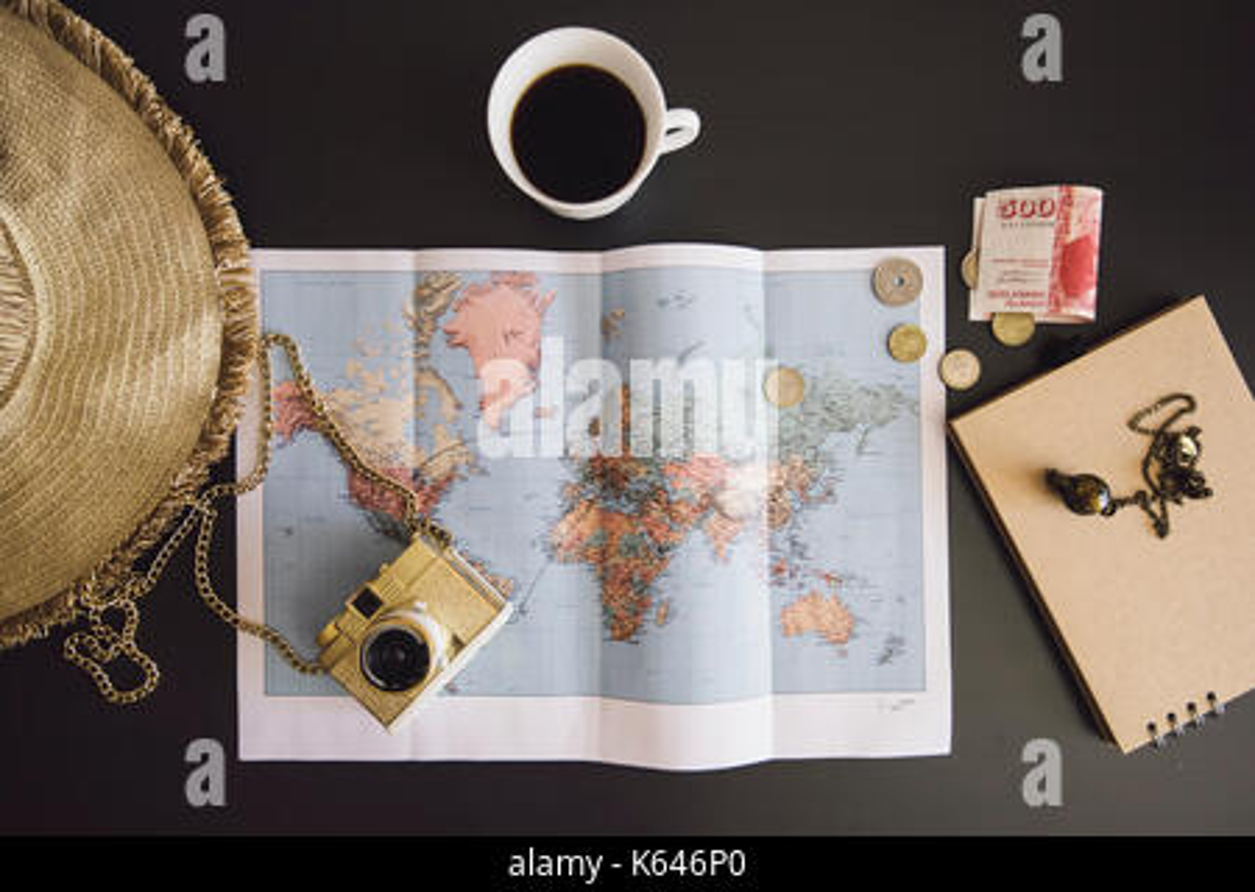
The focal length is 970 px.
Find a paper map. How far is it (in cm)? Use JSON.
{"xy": [614, 503], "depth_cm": 54.4}
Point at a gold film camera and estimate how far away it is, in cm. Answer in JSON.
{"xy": [411, 628], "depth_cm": 49.2}
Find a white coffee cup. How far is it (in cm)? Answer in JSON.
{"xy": [595, 57], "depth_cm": 50.7}
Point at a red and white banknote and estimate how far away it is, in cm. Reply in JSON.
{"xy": [1038, 255], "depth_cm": 53.7}
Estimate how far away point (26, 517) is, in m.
0.45
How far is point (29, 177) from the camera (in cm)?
42.5
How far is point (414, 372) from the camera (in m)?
0.55
